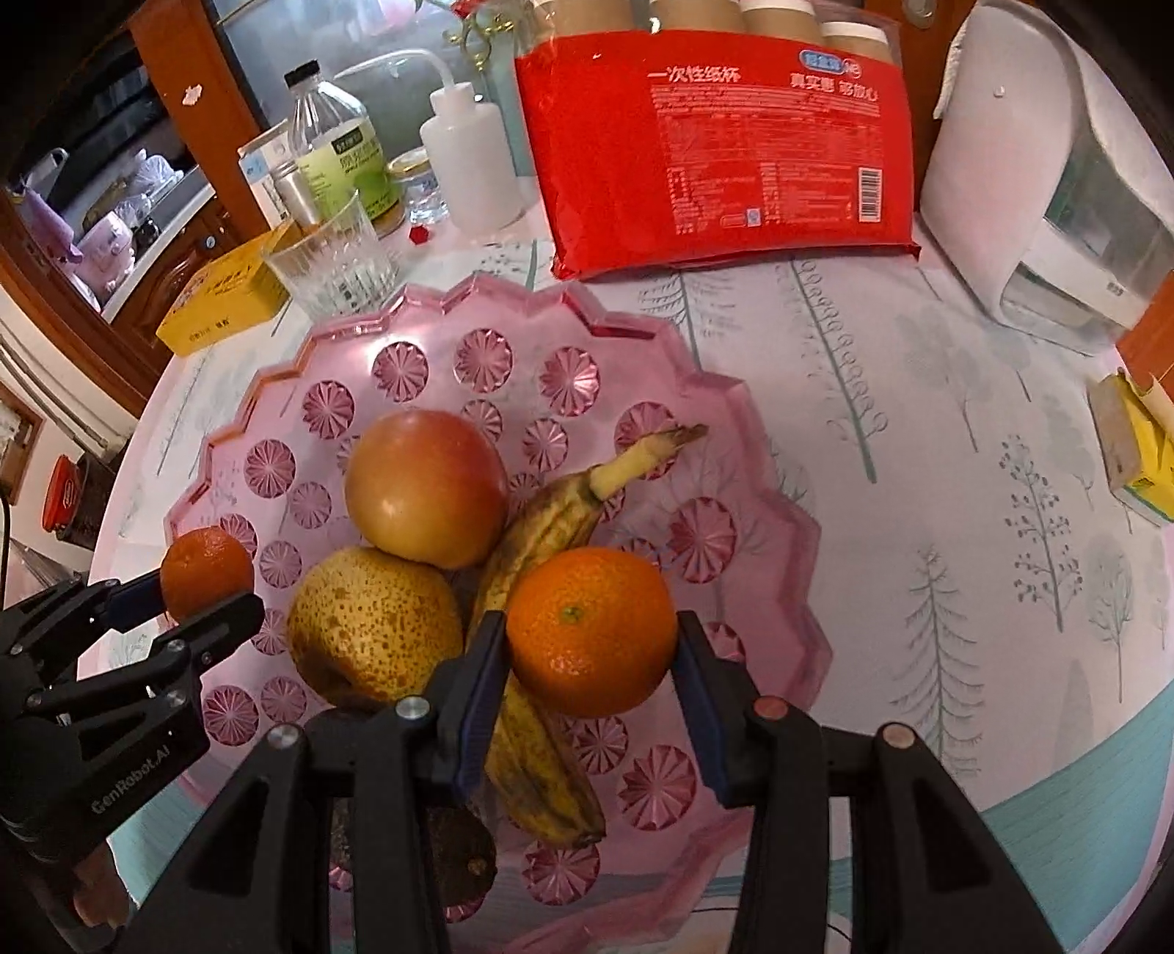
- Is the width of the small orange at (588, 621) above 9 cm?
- no
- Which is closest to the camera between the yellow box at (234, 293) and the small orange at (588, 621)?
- The small orange is nearer.
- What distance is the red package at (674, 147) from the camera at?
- I'd say 18.4 cm.
